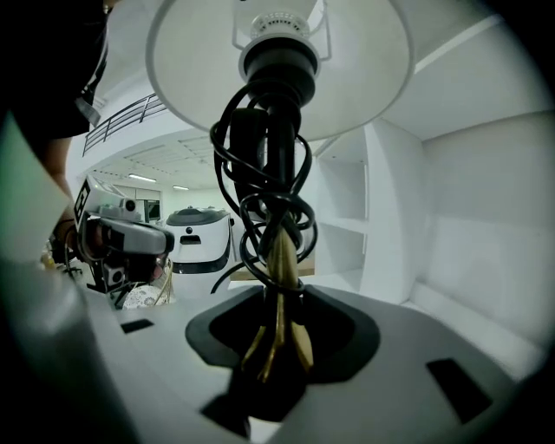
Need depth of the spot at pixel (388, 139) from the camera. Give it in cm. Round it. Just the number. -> 20
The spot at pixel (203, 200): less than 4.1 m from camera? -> No
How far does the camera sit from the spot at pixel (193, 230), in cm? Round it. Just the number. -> 87
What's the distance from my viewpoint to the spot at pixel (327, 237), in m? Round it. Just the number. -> 0.49
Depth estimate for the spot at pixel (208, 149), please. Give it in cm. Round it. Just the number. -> 264
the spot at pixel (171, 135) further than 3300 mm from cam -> No
